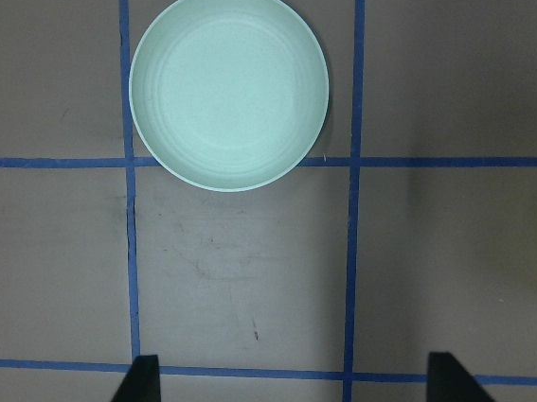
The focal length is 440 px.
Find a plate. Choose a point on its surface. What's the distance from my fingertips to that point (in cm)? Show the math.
Where the fingertips would meet: at (290, 363), depth ≈ 16.0 cm
Plate: at (229, 82), depth ≈ 45.5 cm
Forward = object depth − fingertip depth = 45.5 − 16.0 = 29.5 cm
Right of the fingertips ≈ -4.1 cm
Down from the fingertips ≈ -18.5 cm
Total distance = √(forward² + right² + down²) = √(29.5² + (-4.1)² + (-18.5)²) = 35.1 cm
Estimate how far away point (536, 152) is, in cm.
44.8
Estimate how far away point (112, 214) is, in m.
0.486
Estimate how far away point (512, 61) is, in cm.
43.7
